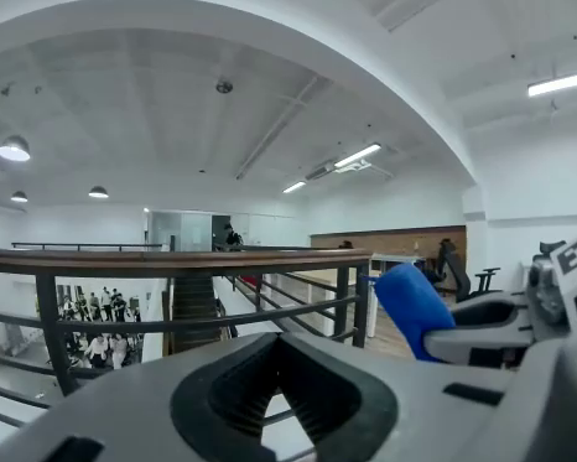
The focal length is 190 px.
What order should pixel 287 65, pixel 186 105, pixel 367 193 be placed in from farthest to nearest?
pixel 367 193 > pixel 186 105 > pixel 287 65

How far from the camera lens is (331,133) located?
3.81 m

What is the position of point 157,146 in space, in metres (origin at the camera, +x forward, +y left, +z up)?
(4.162, 3.499, 2.335)

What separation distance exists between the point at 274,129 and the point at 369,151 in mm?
1992

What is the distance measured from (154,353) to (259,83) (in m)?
4.74

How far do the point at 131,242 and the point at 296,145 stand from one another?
19.886ft

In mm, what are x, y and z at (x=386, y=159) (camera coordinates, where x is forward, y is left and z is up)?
(4432, -2557, 1868)

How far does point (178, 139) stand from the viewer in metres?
3.98

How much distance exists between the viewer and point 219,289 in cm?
444.4

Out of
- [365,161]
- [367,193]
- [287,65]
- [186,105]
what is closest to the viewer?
[287,65]

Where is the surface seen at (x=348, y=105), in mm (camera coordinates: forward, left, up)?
(2934, -1087, 2227)

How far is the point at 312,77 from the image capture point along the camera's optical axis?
2449mm

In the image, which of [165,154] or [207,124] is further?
[165,154]

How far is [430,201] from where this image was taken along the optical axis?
3712 millimetres

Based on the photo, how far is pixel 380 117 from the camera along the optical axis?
309.1 cm

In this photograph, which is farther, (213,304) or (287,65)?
(213,304)

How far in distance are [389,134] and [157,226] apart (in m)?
8.39

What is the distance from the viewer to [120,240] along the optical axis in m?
4.92

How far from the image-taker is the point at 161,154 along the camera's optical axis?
457.1cm

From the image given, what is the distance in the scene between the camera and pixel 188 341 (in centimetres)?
377.0

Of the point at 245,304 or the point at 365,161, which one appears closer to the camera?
the point at 245,304

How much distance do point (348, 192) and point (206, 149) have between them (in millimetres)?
4508

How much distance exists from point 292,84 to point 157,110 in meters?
2.67
